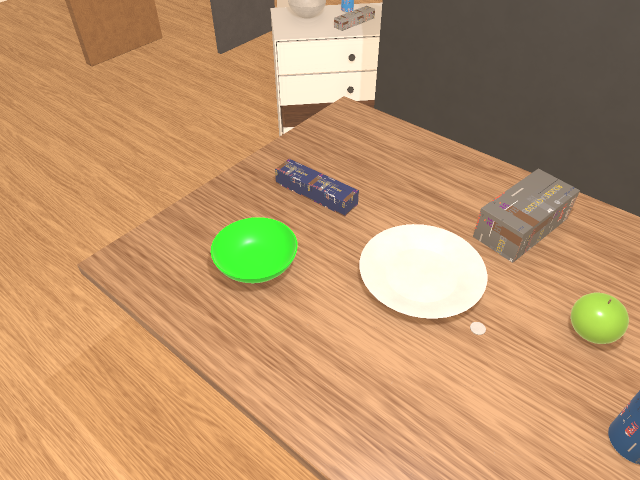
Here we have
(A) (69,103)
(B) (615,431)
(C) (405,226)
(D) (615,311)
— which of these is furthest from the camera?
(A) (69,103)

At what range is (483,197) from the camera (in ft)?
3.573

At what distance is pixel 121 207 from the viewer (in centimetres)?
234.3

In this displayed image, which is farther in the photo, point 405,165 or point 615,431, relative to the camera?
point 405,165

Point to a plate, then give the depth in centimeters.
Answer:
(423, 271), 93.5 centimeters

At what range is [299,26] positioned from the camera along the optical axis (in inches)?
81.26

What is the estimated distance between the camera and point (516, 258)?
37.56 inches

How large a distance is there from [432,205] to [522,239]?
21.3cm

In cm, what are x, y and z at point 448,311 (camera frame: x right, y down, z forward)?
(21.3, 11.8, 85.3)

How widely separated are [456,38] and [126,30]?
2.806m

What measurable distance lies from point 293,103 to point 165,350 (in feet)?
3.642

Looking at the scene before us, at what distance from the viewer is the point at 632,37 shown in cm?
102.9

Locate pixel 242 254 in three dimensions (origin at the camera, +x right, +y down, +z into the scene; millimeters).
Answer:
(-146, 27, 967)

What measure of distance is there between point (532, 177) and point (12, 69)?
3.447m

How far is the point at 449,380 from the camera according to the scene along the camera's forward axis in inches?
30.84

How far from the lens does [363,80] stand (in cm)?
212.3

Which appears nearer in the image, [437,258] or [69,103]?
[437,258]

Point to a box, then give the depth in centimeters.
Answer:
(317,187), 105.3 centimeters

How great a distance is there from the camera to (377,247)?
3.159ft
